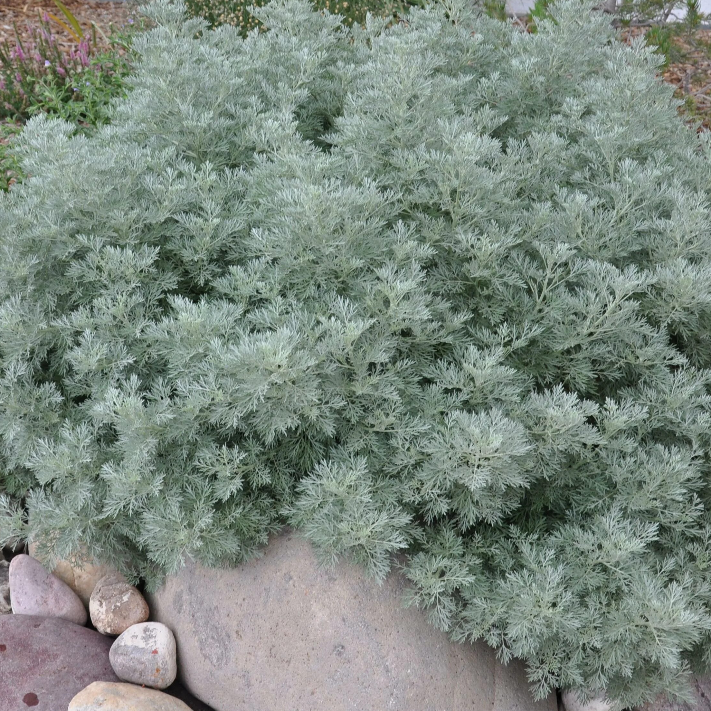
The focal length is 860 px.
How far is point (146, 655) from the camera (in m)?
2.25
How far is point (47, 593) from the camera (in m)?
2.43
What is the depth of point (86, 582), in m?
2.51
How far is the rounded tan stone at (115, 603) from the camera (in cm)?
237.9
